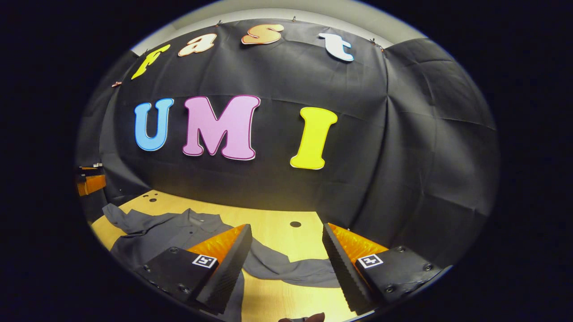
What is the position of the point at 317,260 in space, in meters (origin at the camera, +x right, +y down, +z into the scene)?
(0.103, 0.372, 0.376)

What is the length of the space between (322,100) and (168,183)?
0.930 m

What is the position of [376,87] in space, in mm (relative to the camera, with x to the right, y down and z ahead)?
(482, -474, 554)

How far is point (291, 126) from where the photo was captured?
0.583m

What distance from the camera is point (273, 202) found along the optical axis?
717 millimetres

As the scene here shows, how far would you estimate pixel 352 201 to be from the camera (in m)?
0.736

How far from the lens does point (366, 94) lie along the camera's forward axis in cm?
56.5

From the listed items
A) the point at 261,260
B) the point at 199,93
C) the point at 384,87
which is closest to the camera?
the point at 261,260

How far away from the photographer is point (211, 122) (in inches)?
20.52

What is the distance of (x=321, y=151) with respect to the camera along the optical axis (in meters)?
0.637

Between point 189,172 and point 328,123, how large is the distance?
71.5cm

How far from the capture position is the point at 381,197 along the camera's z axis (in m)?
0.600

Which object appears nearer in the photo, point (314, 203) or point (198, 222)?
point (198, 222)

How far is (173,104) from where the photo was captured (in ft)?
1.497

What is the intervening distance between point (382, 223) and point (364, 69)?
0.921m

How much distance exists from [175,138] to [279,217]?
674 millimetres

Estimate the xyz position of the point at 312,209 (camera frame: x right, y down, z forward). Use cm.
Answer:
(14.4, 28.6, 76.3)

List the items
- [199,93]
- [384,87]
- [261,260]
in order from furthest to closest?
[384,87] > [199,93] > [261,260]

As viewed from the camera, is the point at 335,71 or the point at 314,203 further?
the point at 314,203

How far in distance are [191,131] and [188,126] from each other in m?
0.034

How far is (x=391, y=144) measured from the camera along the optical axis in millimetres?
589

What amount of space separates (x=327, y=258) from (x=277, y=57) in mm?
932

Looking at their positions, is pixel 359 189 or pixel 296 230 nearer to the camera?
pixel 296 230
